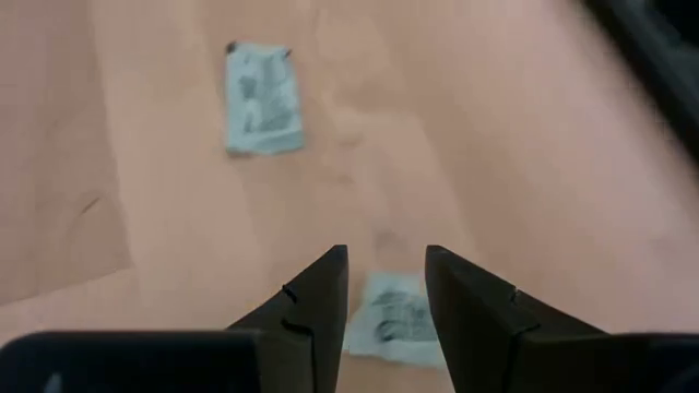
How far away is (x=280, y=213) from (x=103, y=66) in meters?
0.11

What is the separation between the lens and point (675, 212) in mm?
198

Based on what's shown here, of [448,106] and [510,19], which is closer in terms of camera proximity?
[448,106]

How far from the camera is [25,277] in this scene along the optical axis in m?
0.13

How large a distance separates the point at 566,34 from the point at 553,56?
27 millimetres

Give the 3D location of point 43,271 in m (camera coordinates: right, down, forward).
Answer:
(-0.112, 0.026, 0.127)

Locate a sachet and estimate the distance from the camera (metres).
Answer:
(390, 316), 0.146 metres

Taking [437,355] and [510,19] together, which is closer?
[437,355]

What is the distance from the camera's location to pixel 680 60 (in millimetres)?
221

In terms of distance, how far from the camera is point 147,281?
133mm

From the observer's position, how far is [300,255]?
5.83 inches

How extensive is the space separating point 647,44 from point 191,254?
290mm

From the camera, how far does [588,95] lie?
0.22m

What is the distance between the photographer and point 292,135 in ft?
0.55

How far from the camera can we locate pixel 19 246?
129 millimetres

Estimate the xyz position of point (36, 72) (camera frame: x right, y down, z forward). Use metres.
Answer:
(-0.138, -0.056, 0.154)

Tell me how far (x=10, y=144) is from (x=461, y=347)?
181 mm

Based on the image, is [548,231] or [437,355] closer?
[437,355]
